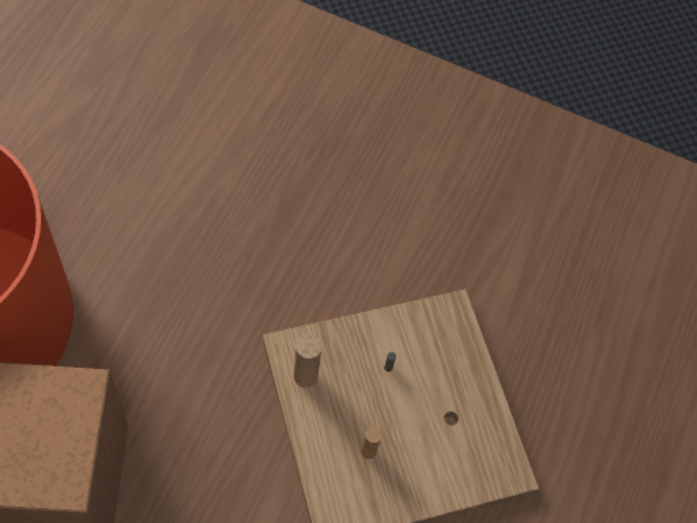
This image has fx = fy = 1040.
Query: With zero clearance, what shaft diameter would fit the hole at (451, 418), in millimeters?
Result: 8 mm
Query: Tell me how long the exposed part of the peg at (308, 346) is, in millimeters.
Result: 42 mm
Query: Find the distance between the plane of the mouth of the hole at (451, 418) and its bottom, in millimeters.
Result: 8 mm
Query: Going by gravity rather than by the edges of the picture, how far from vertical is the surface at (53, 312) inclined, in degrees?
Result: 0 deg
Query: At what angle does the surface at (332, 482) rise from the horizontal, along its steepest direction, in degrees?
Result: 0 deg
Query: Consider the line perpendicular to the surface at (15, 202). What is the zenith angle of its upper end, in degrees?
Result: 90 deg
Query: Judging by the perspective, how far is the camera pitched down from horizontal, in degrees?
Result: 62 deg
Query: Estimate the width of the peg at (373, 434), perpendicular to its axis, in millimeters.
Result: 8 mm
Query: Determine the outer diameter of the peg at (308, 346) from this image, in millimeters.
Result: 13 mm
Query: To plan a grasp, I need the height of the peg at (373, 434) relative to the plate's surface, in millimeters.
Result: 27 mm
